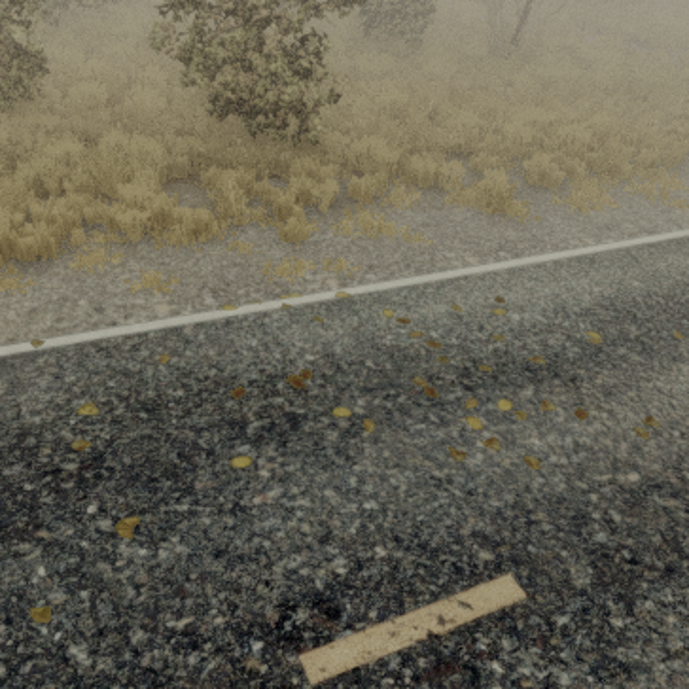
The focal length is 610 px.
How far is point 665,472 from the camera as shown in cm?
498

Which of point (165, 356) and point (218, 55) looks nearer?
point (165, 356)

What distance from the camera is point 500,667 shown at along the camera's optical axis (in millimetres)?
3404

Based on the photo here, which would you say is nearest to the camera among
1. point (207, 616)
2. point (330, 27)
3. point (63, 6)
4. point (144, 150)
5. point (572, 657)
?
point (207, 616)

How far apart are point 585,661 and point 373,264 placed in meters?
5.11

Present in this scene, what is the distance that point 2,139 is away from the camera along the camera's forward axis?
8.41 metres

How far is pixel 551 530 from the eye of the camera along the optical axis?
4.29 meters

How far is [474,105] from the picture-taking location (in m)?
13.7

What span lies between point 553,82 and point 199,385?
14837 mm

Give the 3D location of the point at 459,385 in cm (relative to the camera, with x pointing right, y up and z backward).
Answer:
(97, -39, -553)

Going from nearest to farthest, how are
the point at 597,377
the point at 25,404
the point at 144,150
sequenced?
the point at 25,404, the point at 597,377, the point at 144,150

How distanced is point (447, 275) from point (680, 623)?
4383 mm

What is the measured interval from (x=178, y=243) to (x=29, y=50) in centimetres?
412

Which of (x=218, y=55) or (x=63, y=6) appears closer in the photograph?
(x=218, y=55)

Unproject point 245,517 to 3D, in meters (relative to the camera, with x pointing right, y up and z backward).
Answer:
(-0.68, -1.18, -3.93)

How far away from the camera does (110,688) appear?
2882 millimetres

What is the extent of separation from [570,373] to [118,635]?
453cm

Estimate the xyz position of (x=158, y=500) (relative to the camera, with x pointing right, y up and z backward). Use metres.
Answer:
(-1.28, -1.07, -3.93)

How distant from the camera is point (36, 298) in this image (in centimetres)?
607

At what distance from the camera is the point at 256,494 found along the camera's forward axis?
4109mm

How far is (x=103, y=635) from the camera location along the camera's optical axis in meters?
3.10

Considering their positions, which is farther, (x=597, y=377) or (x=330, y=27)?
(x=330, y=27)

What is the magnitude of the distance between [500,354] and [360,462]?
7.06 feet
